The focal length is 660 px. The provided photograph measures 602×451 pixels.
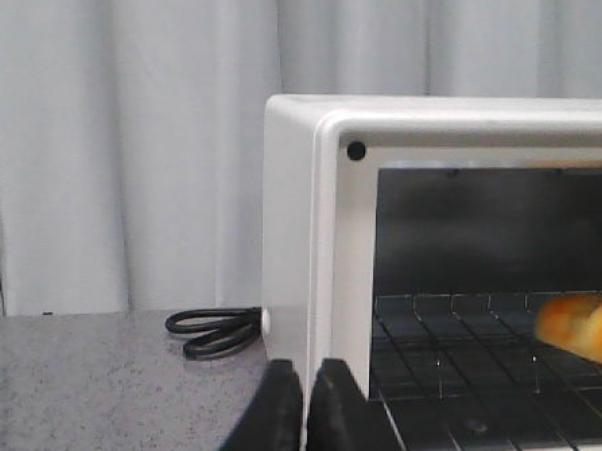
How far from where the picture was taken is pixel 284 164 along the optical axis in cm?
35.0

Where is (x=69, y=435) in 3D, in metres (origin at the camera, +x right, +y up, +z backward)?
(-0.142, -0.129, -0.414)

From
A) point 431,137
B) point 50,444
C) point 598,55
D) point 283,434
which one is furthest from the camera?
point 598,55

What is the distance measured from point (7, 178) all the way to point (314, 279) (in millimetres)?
398

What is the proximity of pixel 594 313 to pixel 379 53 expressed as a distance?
36.5 cm

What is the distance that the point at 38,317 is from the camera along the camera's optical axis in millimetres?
604

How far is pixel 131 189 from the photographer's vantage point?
24.40 inches

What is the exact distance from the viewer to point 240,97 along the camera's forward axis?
0.58 m

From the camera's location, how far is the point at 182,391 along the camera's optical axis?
46.9 cm

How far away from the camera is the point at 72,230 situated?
0.60 meters

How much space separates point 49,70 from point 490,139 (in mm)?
422

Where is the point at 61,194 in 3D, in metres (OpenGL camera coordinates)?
(-0.210, 0.027, -0.586)

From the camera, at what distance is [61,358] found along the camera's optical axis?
20.53 inches

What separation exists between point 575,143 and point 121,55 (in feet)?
1.43

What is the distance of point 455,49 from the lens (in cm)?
63.5

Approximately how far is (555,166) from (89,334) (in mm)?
416

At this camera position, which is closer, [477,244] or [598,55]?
[477,244]

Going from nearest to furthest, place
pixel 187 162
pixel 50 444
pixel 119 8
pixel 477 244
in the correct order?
pixel 50 444 < pixel 477 244 < pixel 119 8 < pixel 187 162

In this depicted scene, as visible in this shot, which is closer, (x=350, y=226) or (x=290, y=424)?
(x=290, y=424)

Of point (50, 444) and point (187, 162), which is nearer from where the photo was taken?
point (50, 444)

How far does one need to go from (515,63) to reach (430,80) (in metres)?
0.08

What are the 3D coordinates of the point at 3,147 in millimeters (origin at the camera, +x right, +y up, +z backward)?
(-251, 66, -566)

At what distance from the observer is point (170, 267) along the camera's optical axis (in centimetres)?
64.5
